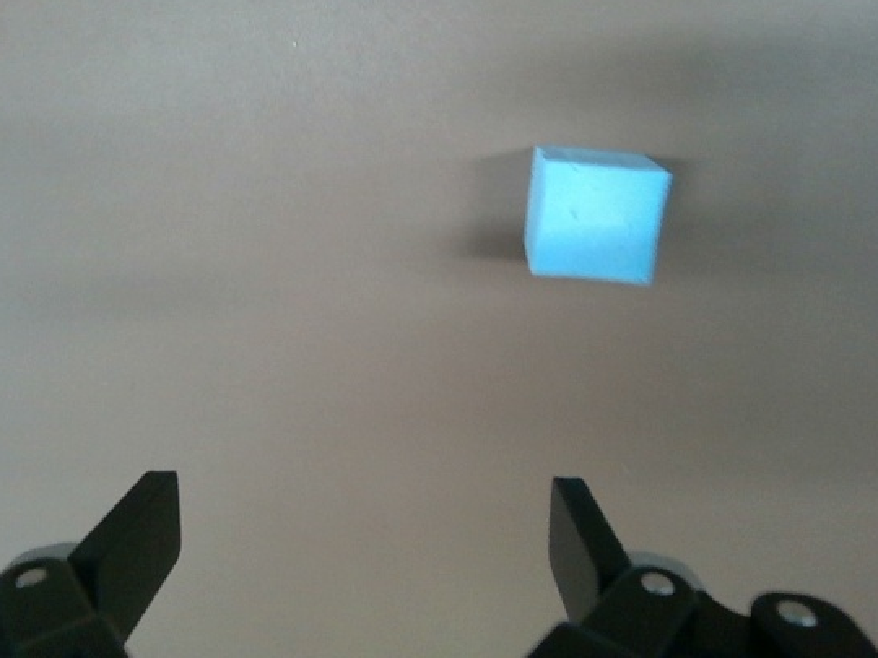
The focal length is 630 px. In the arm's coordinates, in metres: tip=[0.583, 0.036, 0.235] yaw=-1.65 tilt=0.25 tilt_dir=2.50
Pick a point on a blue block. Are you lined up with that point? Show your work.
Blue block: at (597, 202)
Where the gripper would land: (438, 264)
Offset right in the image ≈ 0.082 m
Offset up in the image ≈ 0.050 m
Image right, in the arm's axes = (cos(yaw), sin(yaw)) = (cos(-1.65), sin(-1.65)) = (-0.079, -0.997)
Image up, in the arm's axes = (-sin(yaw), cos(yaw)) = (0.997, -0.079)
Move = offset right · image right + offset up · image up = 0.082 · (-0.079, -0.997) + 0.050 · (0.997, -0.079) = (0.043, -0.086) m
Goal = tip + move = (0.583, 0.036) + (0.043, -0.086) = (0.626, -0.050) m
Distance to move = √(0.043² + (-0.086)²) = 0.096 m
Lined up (within 0.02 m)? 0.096 ≥ 0.02, so no
